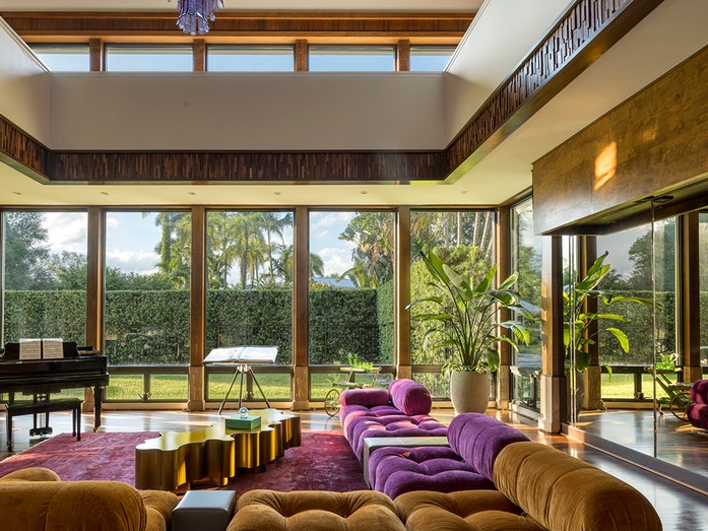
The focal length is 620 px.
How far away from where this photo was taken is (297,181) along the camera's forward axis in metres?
7.54

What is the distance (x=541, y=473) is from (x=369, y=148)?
552 cm

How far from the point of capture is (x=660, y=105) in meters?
4.52

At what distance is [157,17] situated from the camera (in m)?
8.47

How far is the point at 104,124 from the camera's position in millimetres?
7288

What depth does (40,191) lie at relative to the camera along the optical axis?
7883 mm

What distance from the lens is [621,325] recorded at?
6021 mm

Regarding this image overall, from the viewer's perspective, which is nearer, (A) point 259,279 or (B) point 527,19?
(B) point 527,19

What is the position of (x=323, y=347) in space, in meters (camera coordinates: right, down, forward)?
(-0.47, 1.25, 9.34)

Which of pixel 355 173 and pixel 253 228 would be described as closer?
pixel 355 173

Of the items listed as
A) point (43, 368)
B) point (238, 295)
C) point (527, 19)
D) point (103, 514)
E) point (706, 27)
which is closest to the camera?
point (103, 514)

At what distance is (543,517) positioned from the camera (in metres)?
2.41

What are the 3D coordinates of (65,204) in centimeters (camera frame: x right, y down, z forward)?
(-433, -91, 900)

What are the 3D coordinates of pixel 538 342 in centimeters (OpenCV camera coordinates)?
(226, 95, 777)

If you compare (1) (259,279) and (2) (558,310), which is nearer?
(2) (558,310)

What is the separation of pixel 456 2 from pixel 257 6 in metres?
2.75

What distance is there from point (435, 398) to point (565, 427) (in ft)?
8.37

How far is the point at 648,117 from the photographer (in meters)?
4.69

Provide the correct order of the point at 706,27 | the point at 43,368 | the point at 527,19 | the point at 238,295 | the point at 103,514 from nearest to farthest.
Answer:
the point at 103,514 → the point at 706,27 → the point at 527,19 → the point at 43,368 → the point at 238,295

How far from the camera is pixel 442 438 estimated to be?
454 cm

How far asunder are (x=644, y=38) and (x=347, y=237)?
5988 mm

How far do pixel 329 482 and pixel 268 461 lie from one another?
748 millimetres

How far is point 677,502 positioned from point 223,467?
3345 mm
